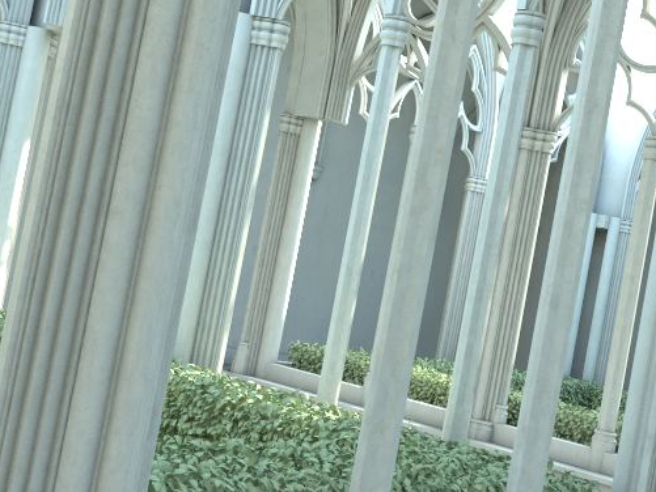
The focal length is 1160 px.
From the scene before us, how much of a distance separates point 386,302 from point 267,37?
5.62 meters

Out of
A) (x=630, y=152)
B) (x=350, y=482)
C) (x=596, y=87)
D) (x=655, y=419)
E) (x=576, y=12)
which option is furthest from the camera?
(x=630, y=152)

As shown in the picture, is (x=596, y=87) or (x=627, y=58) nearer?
(x=596, y=87)

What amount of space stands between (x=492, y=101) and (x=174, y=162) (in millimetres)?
16407

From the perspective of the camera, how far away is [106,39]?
3.82 metres

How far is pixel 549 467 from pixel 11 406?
4443mm

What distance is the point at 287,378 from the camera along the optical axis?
627 inches

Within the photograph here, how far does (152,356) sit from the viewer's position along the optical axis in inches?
151

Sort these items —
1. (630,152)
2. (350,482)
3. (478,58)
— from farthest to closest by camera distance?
(630,152)
(478,58)
(350,482)

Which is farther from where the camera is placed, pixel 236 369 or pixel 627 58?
pixel 236 369

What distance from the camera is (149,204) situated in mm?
3850

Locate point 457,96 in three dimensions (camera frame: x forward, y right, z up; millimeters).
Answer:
(5240, 584, 677)

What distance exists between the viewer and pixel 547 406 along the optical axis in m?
6.13

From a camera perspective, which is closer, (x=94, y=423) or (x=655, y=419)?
(x=94, y=423)

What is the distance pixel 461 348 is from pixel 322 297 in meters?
15.1

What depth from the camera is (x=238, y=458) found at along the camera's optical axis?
568 cm

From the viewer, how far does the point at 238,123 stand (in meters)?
10.4

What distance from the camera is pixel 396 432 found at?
519cm

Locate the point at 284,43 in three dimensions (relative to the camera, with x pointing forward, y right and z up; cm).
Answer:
(1041, -39, 182)

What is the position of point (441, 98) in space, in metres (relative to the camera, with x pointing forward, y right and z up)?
(5.23, 0.51, 0.66)

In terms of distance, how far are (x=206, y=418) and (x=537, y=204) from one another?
20.3 feet

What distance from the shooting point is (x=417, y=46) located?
50.4 ft

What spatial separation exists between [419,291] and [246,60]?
5632mm
